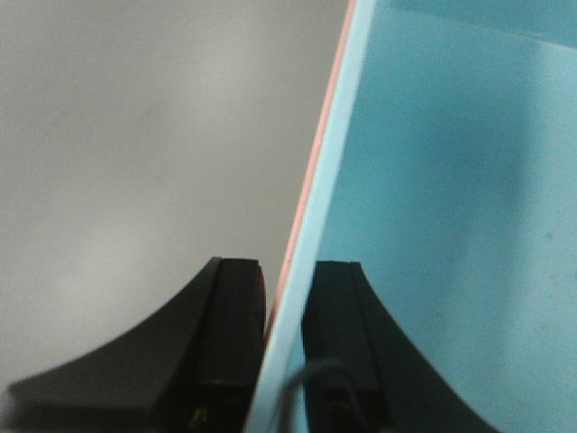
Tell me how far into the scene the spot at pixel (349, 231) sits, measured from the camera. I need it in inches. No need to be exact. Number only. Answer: 8
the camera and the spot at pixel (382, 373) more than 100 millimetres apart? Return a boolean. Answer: False
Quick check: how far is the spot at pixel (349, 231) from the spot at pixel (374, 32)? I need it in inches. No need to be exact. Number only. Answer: 5
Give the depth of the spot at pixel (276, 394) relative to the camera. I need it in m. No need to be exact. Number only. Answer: 0.08
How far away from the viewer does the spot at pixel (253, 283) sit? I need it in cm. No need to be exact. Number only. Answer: 10
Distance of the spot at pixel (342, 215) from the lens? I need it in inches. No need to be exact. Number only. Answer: 8
